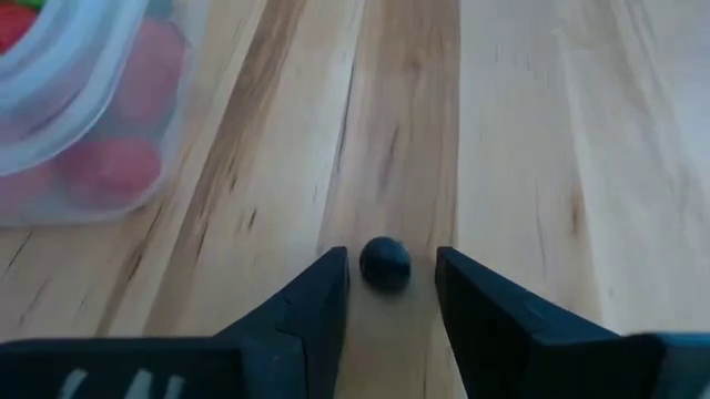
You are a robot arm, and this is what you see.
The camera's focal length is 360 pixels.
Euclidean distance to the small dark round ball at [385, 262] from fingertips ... 0.4 cm
